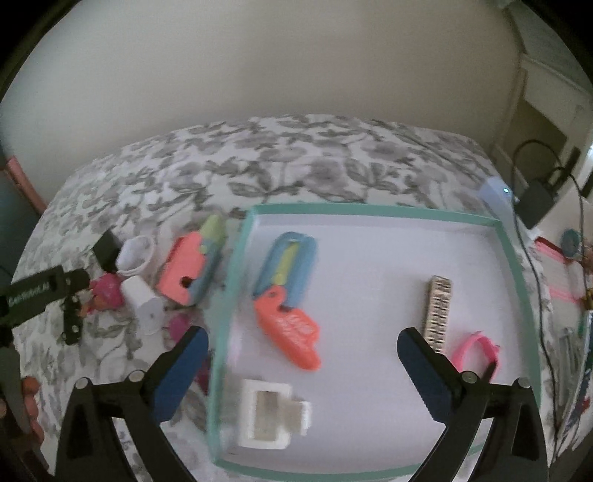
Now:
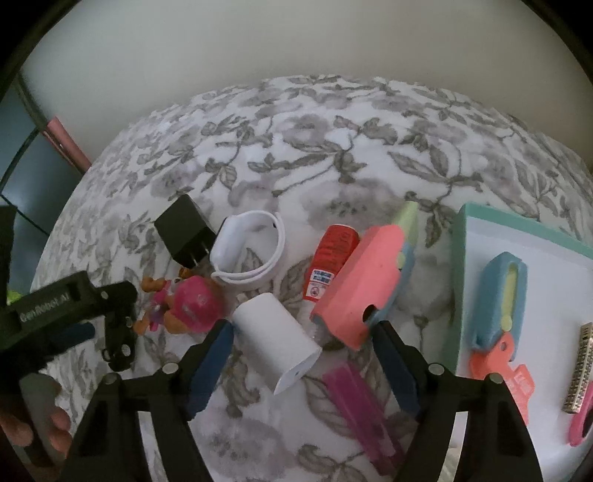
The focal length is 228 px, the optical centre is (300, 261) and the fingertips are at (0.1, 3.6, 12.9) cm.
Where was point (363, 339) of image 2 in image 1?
[186, 298]
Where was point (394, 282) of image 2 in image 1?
[201, 262]
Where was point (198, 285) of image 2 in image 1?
[109, 278]
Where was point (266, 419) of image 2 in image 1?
[143, 357]
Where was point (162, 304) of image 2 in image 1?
[94, 294]
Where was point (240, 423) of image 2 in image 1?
[132, 363]
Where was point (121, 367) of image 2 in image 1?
[72, 342]
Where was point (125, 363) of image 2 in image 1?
[74, 339]
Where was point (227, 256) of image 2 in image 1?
[126, 262]
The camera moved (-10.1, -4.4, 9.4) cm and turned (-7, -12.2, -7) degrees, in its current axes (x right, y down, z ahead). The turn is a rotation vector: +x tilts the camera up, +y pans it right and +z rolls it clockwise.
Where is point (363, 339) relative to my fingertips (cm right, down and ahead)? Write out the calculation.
Match in image 1: (186, 298)
Lens distortion: too large to triangulate
Estimated depth ≈ 10.9 cm
Right of the camera ≈ 3.2 cm
Down from the camera ≈ 4.0 cm
Offset = (right, down, depth) - fingertips = (3.2, 4.0, 10.9) - (0.1, 3.6, 12.9) = (3.1, 0.4, -2.0) cm
Would closing now pinch that exact spot? maybe
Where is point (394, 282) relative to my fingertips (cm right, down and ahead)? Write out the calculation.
Match in image 1: (201, 262)
Lens distortion: too large to triangulate
Estimated depth ≈ 12.0 cm
Right of the camera ≈ 5.3 cm
Down from the camera ≈ 1.2 cm
Offset = (right, down, depth) - fingertips = (5.3, 1.2, 12.0) - (0.1, 3.6, 12.9) = (5.2, -2.4, -0.9) cm
Would closing now pinch that exact spot? no
